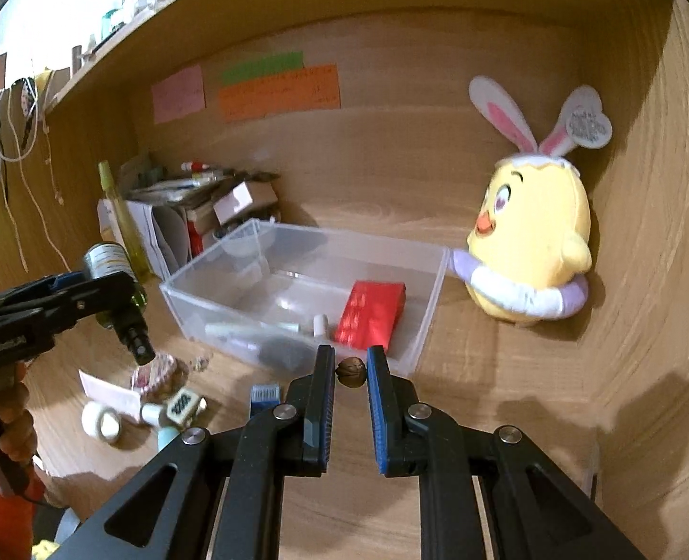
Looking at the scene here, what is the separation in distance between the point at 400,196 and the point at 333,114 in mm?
149

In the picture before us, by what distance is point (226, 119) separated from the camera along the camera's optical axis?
402 millimetres

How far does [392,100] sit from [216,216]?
31.2cm

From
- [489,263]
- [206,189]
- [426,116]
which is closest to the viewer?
[489,263]

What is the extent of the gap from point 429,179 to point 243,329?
0.968ft

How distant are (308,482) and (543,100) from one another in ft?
1.50

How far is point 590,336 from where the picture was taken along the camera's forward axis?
0.22 m

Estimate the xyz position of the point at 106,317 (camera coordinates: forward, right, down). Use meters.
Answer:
(0.136, -0.146, 0.023)

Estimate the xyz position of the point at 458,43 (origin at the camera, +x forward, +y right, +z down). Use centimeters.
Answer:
(24.7, 13.5, -28.4)

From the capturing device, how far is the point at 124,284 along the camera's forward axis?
0.14m

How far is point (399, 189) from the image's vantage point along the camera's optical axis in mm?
388

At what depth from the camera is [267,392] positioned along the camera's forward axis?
0.787 feet

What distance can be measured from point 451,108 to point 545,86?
131 millimetres

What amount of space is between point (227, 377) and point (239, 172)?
30.0cm

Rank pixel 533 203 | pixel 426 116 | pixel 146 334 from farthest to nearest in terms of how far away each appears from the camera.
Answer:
pixel 426 116, pixel 533 203, pixel 146 334

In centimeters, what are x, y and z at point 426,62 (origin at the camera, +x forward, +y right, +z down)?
(27.7, 10.0, -26.6)

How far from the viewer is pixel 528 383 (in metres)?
0.22

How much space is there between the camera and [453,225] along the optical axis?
0.39m

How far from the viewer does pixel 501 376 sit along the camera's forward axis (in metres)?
0.24

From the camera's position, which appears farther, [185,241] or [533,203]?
[185,241]

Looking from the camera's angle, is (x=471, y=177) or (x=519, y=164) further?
(x=471, y=177)

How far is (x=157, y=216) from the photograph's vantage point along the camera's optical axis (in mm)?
351

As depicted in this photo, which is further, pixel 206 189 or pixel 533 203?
pixel 206 189
